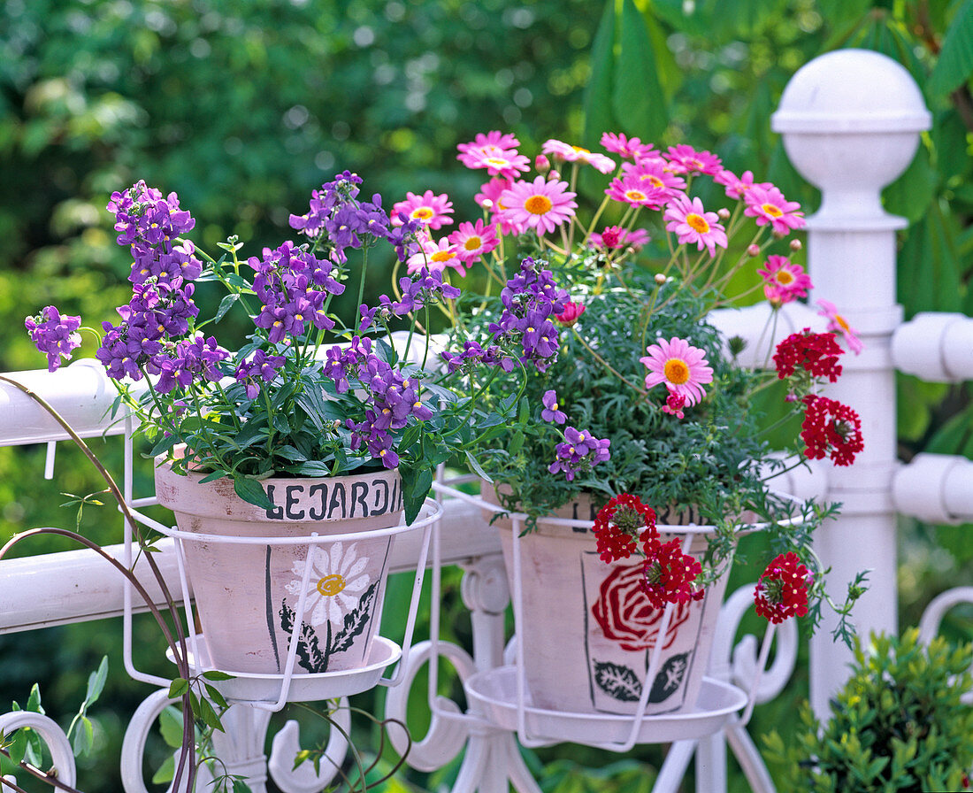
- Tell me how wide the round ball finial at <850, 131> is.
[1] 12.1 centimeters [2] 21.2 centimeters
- 1
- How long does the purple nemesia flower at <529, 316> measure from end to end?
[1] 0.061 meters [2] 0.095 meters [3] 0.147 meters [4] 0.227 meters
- 1
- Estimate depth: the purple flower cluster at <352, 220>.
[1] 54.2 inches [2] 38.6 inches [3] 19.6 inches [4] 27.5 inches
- 2
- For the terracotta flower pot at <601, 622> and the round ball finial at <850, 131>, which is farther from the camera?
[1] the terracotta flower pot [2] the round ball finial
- 2
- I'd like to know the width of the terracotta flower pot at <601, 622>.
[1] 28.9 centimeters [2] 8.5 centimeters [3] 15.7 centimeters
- 3
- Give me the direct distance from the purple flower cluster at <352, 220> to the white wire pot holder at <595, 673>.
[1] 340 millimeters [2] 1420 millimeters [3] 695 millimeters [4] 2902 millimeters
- 1
